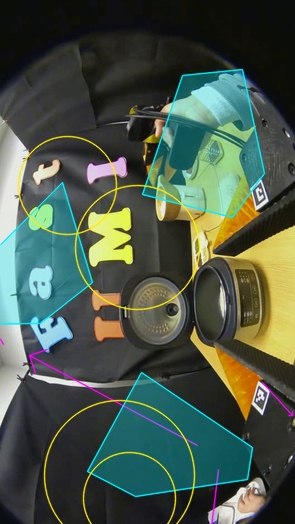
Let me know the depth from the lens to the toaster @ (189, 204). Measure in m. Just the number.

0.687

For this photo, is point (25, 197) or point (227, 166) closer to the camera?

point (227, 166)

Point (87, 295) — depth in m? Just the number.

0.971

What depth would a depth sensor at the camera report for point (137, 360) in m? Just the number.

0.933

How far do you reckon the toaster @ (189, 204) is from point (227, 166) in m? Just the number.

0.250

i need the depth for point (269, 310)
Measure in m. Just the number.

0.325

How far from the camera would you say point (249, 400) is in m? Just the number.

0.065

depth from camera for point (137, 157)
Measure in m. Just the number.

0.972

